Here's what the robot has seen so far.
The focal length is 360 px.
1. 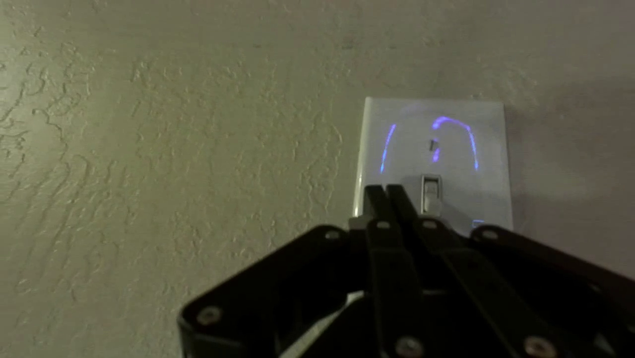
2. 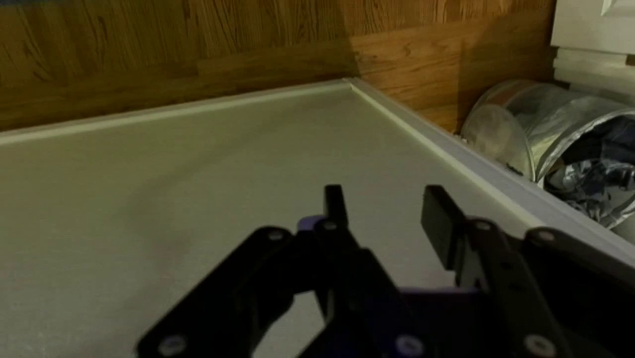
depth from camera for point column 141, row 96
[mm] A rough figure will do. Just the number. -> 1263
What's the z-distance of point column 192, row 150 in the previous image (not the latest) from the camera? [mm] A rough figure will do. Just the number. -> 230
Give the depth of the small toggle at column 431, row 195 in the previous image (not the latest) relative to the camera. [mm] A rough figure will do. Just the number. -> 203
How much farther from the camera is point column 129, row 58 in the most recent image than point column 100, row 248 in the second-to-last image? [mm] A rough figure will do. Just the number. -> 995
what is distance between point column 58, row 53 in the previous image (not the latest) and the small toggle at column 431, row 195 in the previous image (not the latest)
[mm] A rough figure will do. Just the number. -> 299
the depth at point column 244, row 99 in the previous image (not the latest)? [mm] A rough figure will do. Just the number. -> 241
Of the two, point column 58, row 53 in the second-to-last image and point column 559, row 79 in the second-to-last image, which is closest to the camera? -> point column 559, row 79 in the second-to-last image
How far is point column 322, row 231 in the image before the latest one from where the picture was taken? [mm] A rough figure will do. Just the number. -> 123
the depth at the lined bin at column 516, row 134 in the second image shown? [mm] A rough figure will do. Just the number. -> 1187
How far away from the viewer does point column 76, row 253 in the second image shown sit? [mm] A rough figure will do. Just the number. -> 514
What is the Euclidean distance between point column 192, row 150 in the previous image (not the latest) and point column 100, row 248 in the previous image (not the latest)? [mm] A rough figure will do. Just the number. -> 77
